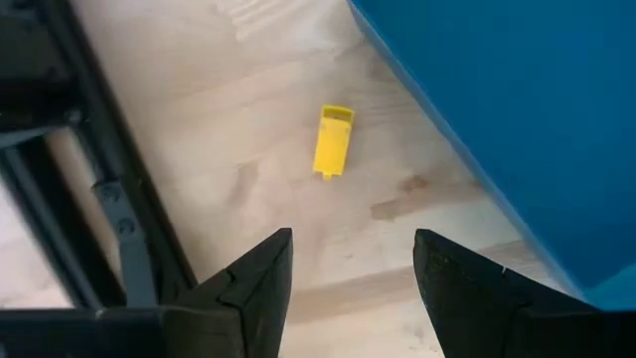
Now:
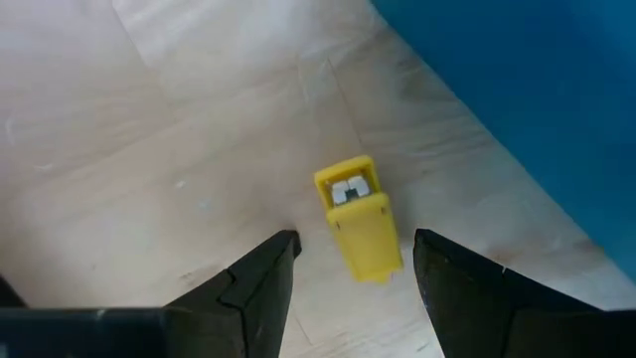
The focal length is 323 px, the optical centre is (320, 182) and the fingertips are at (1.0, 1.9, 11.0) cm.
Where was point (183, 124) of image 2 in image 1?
[252, 76]
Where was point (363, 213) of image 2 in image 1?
[337, 127]
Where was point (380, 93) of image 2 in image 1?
[358, 74]
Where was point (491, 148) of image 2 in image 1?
[418, 114]
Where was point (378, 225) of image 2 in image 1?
[341, 137]
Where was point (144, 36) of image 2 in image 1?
[241, 27]
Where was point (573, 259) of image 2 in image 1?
[465, 190]
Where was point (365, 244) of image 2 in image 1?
[332, 145]
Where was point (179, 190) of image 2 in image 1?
[244, 112]
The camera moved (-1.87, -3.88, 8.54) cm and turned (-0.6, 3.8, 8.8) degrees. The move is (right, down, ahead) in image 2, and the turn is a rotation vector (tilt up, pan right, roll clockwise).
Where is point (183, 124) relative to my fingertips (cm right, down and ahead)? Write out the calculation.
Same point in image 1: (252, 76)
Lens distortion: small
With the camera's turn undone = (252, 76) rotated by (0.6, -3.8, -8.8) degrees = (213, 84)
Parallax in y = 84 - 124 = -40 px
Pixels from centre = 84 - 182 = -98 px
Depth = (focal length * move down - pixels from centre * move ahead) / parallax = (323 * (-3.88) - (-98) * 8.54) / (-40) = (-1253.24 - (-836.92)) / (-40) = -416.32 / (-40) = 10.4 cm
Right of the camera = (x - centre x) * depth / focal length = (183 - 320) * 10.4 / 323 = -4.4 cm
Down from the camera = (y - centre y) * depth / focal length = (124 - 182) * 10.4 / 323 = -1.9 cm
From the fingertips = (right, down, depth) - fingertips = (-4.4, -1.9, 10.4) - (1.0, 1.9, 11.0) = (-5.4, -3.8, -0.6) cm
Between the fingers? no
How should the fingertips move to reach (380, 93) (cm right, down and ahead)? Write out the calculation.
Same point in image 1: (358, 74)
Lens distortion: small
With the camera's turn undone = (358, 74) rotated by (0.6, -3.8, -8.8) degrees = (319, 68)
Parallax in x = 319 - 380 = -61 px
Pixels from centre = 319 - 320 = -1 px
Depth = (focal length * move right - pixels from centre * move ahead) / parallax = (323 * (-1.87) - (-1) * 8.54) / (-61) = (-604.01 - (-8.54)) / (-61) = -595.47 / (-61) = 9.8 cm
Right of the camera = (x - centre x) * depth / focal length = (380 - 320) * 9.8 / 323 = 1.8 cm
Down from the camera = (y - centre y) * depth / focal length = (93 - 182) * 9.8 / 323 = -2.7 cm
From the fingertips = (right, down, depth) - fingertips = (1.8, -2.7, 9.8) - (1.0, 1.9, 11.0) = (0.8, -4.6, -1.2) cm
Between the fingers? no
